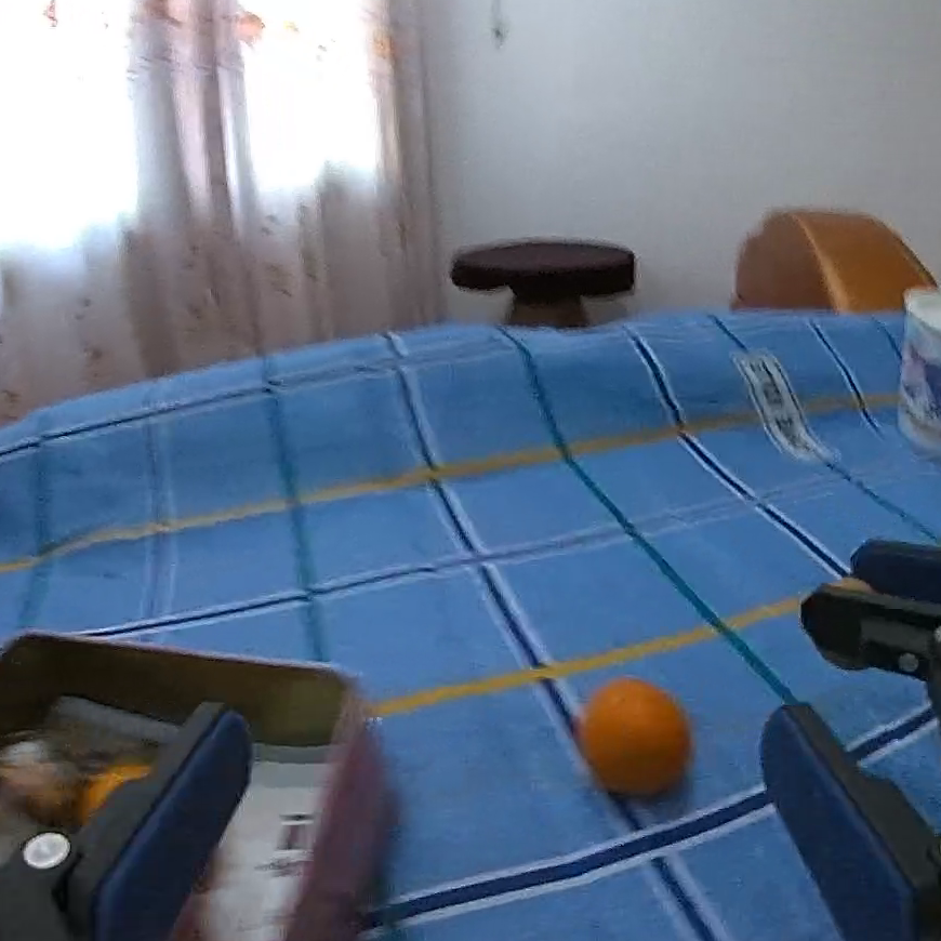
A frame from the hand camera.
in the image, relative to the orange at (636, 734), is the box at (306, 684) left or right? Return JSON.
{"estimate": "left"}

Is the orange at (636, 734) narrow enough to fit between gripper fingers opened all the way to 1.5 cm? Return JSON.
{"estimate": false}

